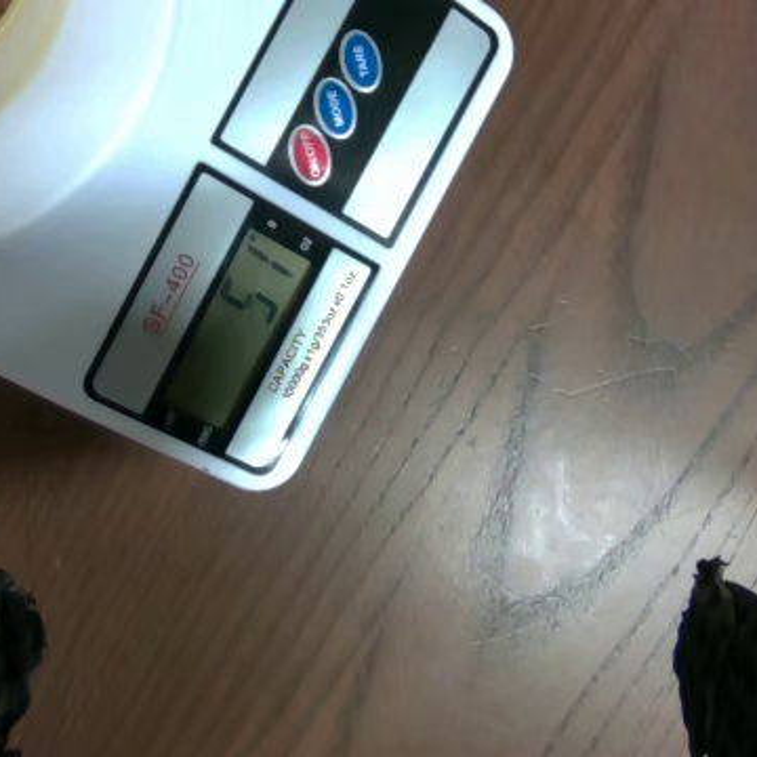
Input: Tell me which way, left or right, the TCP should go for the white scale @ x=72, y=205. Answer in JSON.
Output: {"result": "left"}
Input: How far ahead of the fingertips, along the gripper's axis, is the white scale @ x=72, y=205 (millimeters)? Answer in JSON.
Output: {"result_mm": 102}
